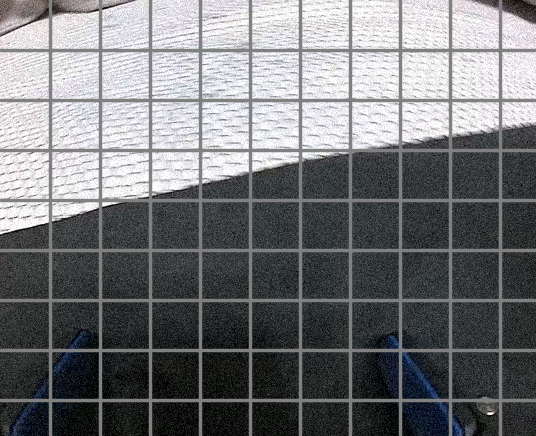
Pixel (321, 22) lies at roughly 26.7cm from the camera.
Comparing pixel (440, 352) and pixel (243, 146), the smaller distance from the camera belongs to pixel (440, 352).
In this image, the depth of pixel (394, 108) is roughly 19.6cm.
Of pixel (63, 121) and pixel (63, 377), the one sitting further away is pixel (63, 121).
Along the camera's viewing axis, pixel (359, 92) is 20.5cm out.
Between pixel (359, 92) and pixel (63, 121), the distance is 19.7cm.
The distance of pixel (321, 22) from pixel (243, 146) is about 17.4cm.
